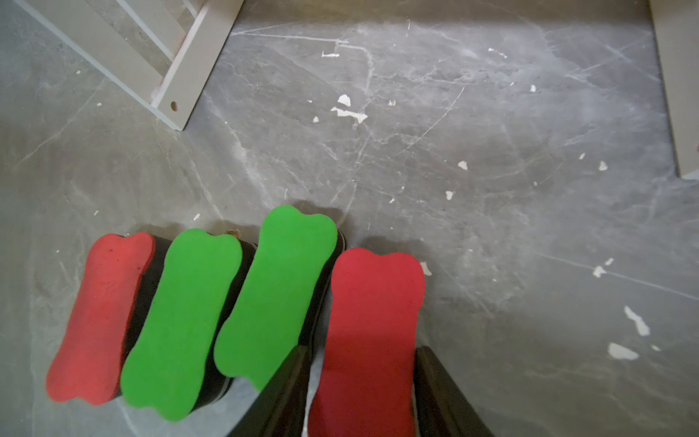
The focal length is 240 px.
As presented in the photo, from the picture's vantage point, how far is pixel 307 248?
0.111m

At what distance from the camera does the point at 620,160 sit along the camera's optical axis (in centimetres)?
12.0

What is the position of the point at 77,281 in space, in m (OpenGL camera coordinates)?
(-0.167, -0.034, -0.146)

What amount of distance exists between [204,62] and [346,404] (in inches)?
8.43

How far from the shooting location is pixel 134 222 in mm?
153

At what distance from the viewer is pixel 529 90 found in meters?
0.139

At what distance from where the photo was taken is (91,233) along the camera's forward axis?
15.5 centimetres

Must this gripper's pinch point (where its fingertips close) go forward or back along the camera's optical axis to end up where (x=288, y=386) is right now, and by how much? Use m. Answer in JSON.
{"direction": "back", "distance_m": 0.022}

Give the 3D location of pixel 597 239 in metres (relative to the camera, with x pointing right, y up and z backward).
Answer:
(0.110, -0.008, -0.111)

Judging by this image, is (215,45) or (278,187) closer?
(278,187)

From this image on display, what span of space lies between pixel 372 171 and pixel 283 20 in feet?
0.468

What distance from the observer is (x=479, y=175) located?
0.129 meters

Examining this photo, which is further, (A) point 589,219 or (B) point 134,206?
(B) point 134,206

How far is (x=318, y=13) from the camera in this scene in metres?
0.184

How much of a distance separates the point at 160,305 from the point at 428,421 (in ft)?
0.391

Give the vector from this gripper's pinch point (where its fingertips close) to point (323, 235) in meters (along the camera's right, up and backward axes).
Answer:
(-0.015, 0.044, -0.017)

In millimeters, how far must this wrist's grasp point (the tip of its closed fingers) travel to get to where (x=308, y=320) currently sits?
25

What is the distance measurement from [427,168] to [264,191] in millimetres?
95

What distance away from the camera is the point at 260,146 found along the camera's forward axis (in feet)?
0.510

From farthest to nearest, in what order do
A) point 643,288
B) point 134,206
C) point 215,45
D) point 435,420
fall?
point 215,45 > point 134,206 > point 643,288 > point 435,420

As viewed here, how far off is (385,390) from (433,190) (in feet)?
0.291

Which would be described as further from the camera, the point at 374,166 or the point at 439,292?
the point at 374,166

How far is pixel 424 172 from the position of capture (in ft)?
0.439

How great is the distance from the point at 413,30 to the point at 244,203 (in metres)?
0.154

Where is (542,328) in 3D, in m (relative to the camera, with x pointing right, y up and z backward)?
(0.079, -0.043, -0.104)

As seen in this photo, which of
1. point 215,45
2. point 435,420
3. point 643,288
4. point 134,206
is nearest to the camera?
point 435,420

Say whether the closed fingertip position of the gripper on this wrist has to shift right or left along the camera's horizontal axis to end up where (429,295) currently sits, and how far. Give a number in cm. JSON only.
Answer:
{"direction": "right", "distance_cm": 3.4}
